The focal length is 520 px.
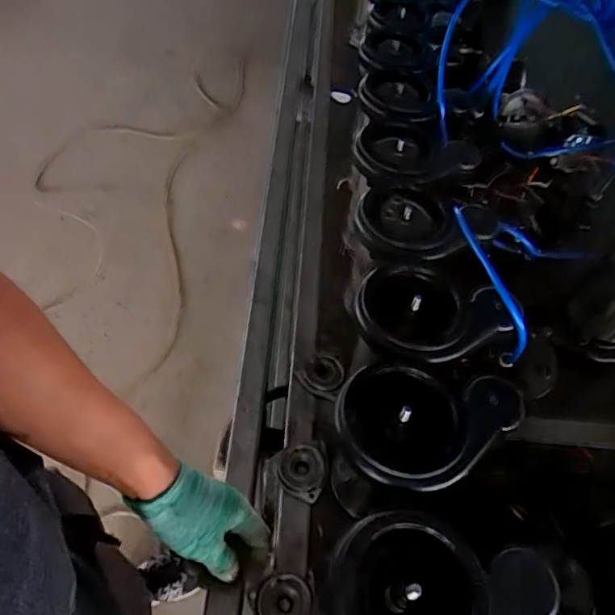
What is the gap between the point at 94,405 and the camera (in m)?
0.421

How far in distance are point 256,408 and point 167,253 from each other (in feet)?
4.116

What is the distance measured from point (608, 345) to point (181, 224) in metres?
1.459

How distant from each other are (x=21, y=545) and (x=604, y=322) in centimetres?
71.1

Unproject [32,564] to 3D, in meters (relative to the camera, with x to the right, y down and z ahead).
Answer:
(-0.145, 0.136, 0.274)

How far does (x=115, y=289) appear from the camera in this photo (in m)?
1.701

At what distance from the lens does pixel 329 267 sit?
80.4 centimetres

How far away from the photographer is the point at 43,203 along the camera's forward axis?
6.005ft

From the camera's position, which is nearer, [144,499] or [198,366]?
[144,499]

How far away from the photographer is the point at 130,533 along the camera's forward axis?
1.221 m

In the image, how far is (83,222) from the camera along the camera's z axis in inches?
67.97

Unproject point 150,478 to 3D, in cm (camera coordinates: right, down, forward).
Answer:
(-13.3, 14.5, 43.9)

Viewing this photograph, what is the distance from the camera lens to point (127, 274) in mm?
1716

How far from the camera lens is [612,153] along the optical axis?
96.0 cm

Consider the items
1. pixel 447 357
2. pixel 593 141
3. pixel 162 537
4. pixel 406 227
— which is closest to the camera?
pixel 162 537

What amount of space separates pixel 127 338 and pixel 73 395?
134.5 centimetres

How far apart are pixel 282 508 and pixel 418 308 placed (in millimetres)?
266

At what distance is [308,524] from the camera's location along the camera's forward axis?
56.7cm

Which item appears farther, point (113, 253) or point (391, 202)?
point (113, 253)

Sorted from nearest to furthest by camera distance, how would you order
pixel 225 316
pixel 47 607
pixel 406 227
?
pixel 47 607, pixel 406 227, pixel 225 316

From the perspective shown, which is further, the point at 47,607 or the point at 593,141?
the point at 593,141

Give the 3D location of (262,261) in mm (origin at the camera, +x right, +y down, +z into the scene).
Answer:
(-66, -67, 767)

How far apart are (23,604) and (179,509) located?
18.3cm
